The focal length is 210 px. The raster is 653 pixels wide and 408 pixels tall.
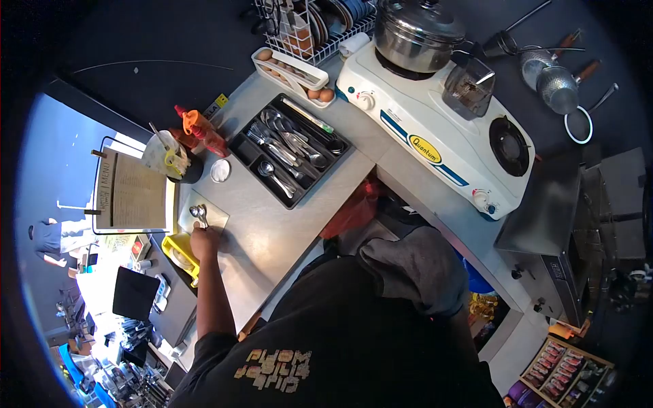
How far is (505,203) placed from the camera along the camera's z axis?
0.506m

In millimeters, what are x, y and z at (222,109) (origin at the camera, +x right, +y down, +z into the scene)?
(-433, -379, 605)

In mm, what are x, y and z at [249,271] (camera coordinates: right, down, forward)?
(-281, 178, 588)

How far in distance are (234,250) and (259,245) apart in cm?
9.0

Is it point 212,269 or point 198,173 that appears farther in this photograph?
point 198,173

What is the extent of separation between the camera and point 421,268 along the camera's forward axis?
0.915 feet

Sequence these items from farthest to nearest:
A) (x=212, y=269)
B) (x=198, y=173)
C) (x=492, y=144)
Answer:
1. (x=198, y=173)
2. (x=492, y=144)
3. (x=212, y=269)

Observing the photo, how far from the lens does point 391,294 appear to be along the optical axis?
0.277 metres

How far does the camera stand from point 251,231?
0.595 metres

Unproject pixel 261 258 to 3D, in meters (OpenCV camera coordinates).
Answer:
(-0.239, 0.135, 0.593)

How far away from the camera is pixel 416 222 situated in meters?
1.437

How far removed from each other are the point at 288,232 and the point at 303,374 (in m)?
0.472

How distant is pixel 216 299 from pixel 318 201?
38.2cm

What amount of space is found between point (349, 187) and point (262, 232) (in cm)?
29.2

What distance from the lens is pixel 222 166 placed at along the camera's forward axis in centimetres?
59.1

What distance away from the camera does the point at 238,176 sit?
59.1 cm

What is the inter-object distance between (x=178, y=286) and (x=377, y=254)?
598 mm

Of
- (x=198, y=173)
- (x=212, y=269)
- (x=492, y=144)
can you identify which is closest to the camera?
(x=212, y=269)

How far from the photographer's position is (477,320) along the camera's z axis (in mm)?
1194

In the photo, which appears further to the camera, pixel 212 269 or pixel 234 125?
pixel 234 125

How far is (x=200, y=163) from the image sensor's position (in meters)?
0.581

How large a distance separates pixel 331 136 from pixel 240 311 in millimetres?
609
